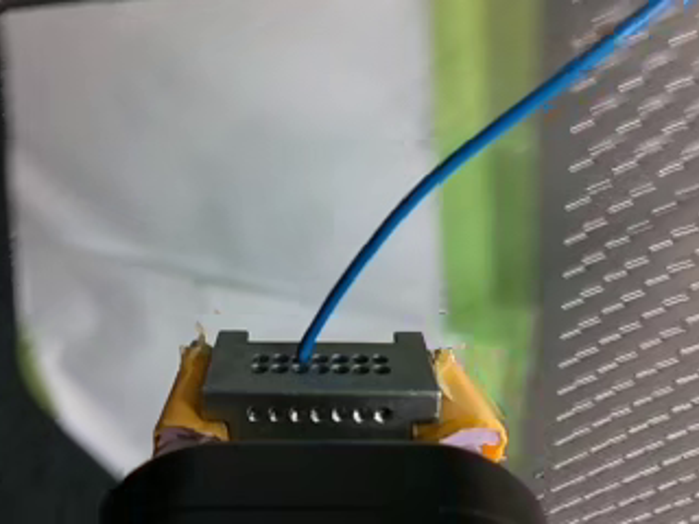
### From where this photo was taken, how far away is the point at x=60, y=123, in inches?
17.4

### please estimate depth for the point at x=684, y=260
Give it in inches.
13.4

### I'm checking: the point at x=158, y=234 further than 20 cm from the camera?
Yep.

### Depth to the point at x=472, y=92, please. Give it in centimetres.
33.6

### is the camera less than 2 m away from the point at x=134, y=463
Yep.

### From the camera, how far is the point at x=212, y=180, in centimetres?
41.8

